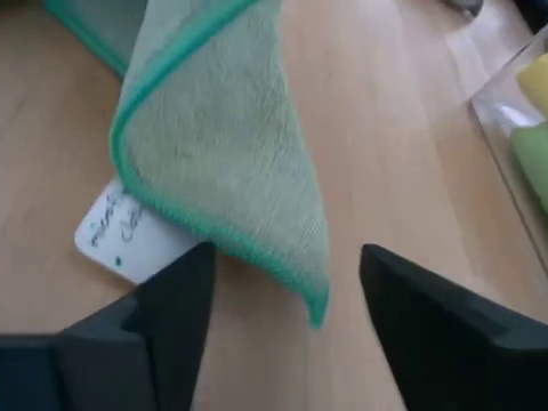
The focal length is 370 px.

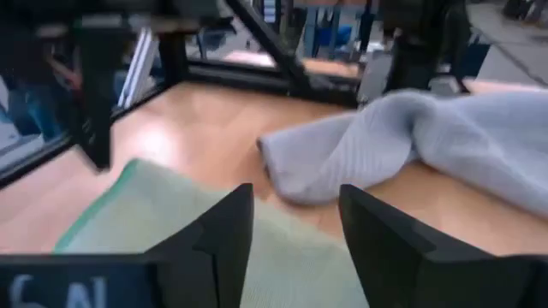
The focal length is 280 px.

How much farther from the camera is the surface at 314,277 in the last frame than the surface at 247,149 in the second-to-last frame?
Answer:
8.2 centimeters.
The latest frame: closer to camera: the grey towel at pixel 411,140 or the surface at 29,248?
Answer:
The surface at 29,248.
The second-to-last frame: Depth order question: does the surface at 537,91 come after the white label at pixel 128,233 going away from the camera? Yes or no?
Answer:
Yes.
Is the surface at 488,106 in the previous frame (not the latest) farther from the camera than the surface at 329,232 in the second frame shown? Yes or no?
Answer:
Yes.
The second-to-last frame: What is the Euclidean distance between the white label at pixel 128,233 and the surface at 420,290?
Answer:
7.7 centimeters.
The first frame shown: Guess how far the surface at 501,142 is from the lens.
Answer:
28.1 centimeters.
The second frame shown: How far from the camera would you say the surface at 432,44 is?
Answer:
32.1 centimeters.
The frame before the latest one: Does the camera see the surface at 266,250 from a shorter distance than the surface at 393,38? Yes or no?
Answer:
Yes.
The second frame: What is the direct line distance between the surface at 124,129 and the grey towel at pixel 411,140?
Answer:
33.0 centimeters.
